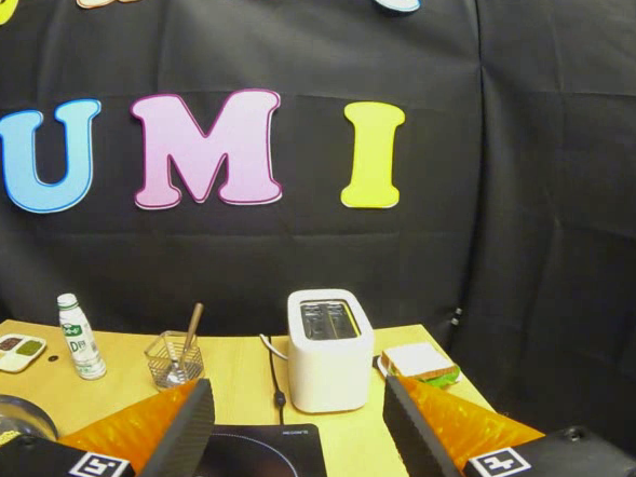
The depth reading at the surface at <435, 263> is 1054mm.
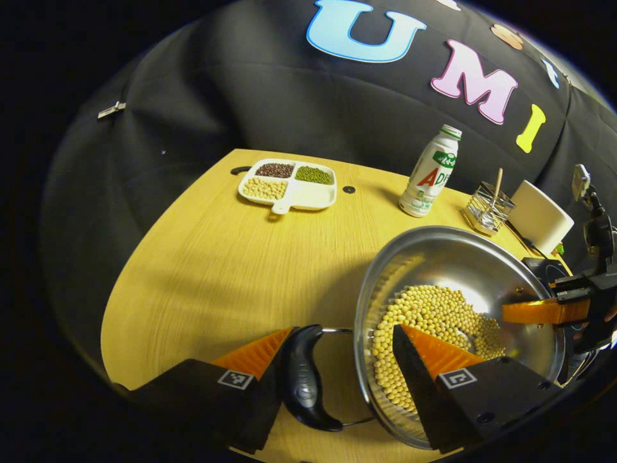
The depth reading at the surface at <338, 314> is 182mm.
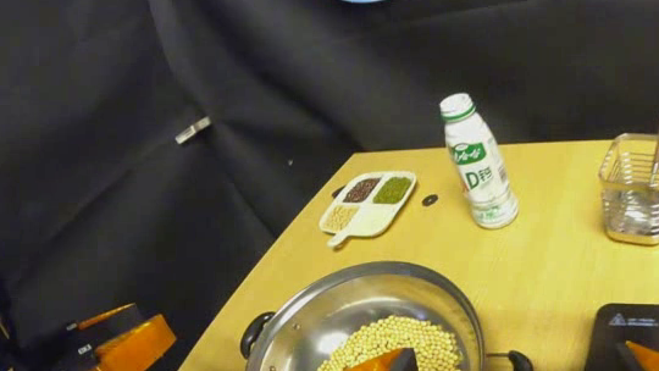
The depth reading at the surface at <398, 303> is 448mm.
